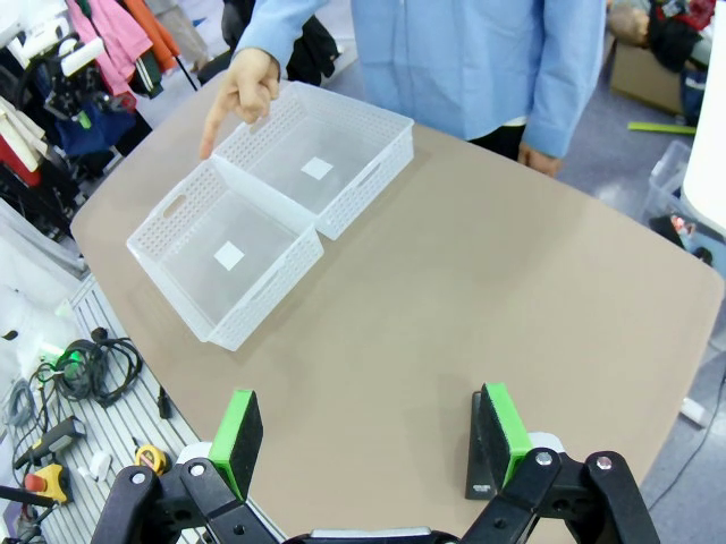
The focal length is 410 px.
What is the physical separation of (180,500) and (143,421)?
0.748 meters

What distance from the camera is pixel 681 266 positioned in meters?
0.435

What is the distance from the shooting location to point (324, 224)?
1.814 ft

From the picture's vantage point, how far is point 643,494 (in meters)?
0.965

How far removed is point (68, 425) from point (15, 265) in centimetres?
130.7

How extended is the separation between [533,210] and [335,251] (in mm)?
288

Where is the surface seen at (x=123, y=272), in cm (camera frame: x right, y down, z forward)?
(-46.0, -1.3, 69.8)

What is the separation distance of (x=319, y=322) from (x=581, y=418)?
34.7 cm

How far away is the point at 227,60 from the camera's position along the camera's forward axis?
2.063 metres

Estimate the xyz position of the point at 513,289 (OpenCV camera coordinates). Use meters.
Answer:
(0.186, 0.013, 0.490)

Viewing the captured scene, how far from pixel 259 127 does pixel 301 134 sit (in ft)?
0.265

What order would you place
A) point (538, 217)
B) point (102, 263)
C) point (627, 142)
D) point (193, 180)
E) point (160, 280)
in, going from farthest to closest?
point (627, 142) > point (102, 263) > point (193, 180) > point (160, 280) > point (538, 217)

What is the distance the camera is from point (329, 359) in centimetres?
51.1

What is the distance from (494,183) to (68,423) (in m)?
0.940

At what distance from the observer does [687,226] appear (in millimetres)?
911

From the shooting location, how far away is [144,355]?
591 millimetres

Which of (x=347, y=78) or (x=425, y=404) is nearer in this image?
(x=425, y=404)

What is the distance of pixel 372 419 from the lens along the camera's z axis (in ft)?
1.511

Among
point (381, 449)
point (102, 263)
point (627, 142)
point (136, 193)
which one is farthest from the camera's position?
point (627, 142)

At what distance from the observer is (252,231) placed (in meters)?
0.647

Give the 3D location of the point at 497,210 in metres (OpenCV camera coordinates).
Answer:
(0.187, -0.097, 0.551)

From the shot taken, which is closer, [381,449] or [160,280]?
[381,449]
